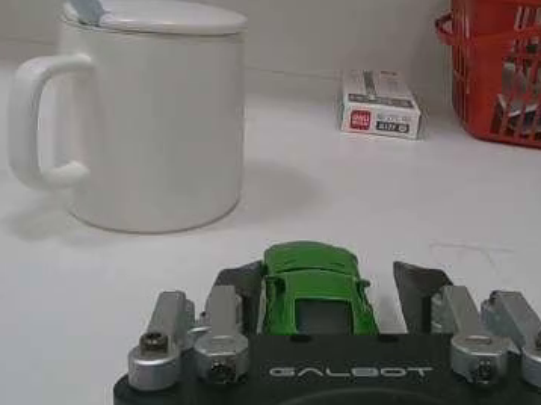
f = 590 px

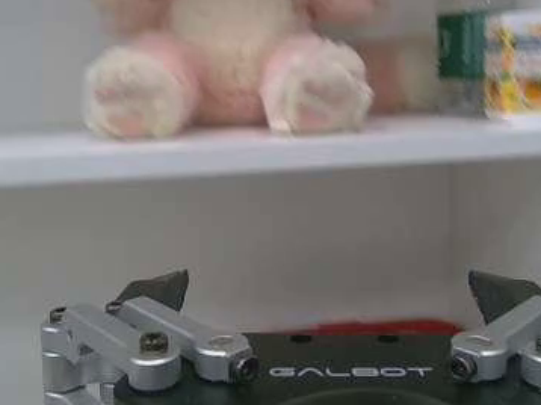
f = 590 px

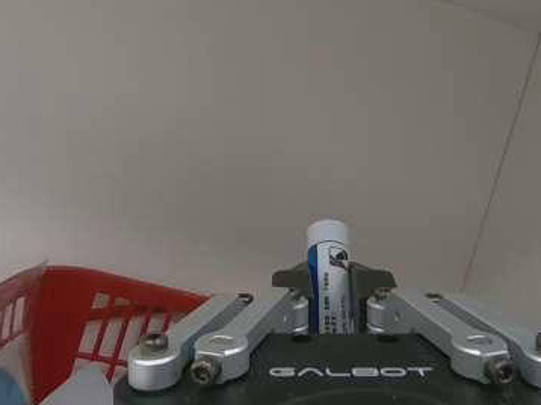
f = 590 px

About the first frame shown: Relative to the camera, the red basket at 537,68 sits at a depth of 40.4 cm.
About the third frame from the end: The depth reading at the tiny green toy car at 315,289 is 19.7 cm.
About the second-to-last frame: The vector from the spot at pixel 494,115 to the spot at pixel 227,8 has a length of 21.7 cm.
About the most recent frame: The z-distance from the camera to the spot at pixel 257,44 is 36.1 cm.
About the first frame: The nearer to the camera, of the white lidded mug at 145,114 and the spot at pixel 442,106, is the white lidded mug at 145,114.
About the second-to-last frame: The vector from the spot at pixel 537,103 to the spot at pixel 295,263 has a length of 30.9 cm.
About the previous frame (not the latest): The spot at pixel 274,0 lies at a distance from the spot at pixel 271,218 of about 24.3 cm.
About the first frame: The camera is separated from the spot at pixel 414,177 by 36.3 cm.
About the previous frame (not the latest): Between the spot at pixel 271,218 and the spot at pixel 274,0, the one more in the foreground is the spot at pixel 274,0.
